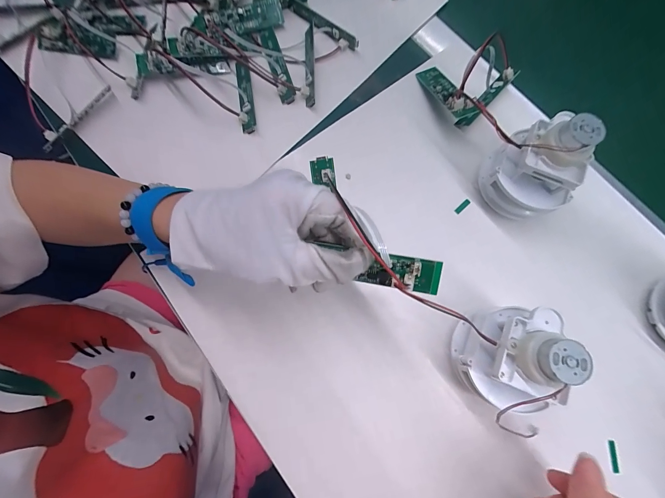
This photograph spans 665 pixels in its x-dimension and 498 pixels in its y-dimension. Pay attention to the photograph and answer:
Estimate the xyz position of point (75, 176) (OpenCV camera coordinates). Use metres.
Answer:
(-0.197, -0.056, 0.237)

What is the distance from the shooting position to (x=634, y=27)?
54.1 cm

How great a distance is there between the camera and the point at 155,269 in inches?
10.39

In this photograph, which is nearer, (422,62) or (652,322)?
(652,322)

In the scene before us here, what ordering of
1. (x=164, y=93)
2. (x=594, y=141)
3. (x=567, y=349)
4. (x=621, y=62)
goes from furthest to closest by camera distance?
(x=621, y=62)
(x=164, y=93)
(x=594, y=141)
(x=567, y=349)

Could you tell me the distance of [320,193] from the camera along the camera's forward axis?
0.567 ft

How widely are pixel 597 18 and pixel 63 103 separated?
2.639ft

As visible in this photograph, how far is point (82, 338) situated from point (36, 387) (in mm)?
124

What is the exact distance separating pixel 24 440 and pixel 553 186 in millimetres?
395

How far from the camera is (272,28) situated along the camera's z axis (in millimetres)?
316

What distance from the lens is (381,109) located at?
0.315 metres

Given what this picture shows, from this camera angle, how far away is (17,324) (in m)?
0.261

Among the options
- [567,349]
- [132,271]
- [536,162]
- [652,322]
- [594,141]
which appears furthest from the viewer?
[132,271]

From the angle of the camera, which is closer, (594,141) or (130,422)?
(594,141)

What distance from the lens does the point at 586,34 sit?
0.533 metres

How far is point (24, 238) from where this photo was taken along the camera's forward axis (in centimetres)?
23.8

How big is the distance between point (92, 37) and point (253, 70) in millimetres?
179

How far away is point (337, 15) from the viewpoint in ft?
1.190

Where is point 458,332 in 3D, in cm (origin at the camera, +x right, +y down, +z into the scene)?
(9.9, 6.5, 24.2)

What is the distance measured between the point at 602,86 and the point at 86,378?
84.2 centimetres

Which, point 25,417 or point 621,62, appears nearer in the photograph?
point 25,417

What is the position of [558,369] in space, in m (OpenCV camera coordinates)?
(0.124, 0.066, 0.170)

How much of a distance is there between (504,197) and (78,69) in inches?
16.84
